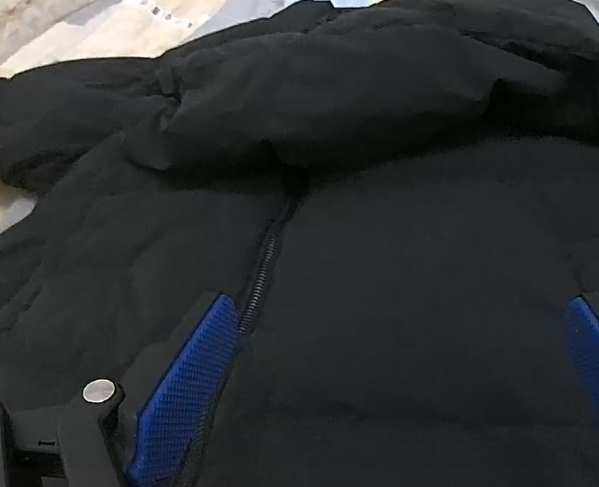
Prompt: How much is the distance from point <402, 458> to point <252, 430>? In m, please.
Response: 0.058 m.

Prompt: Checking: how far is point <41, 274> from my camera right now? In m, please.
Response: 0.300 m.

Prompt: Which object has the greater depth, point <260, 430> or point <405, 162>?
Response: Point <405, 162>.

Prompt: Which is nearer in depth, point <402, 458> or point <434, 21>?
Response: Point <402, 458>.

Prompt: distance from point <180, 483> to point <405, 162>? In m, please.
Response: 0.228 m.

Prompt: Give me the depth of point <180, 483>. In m, please.
Response: 0.162 m.

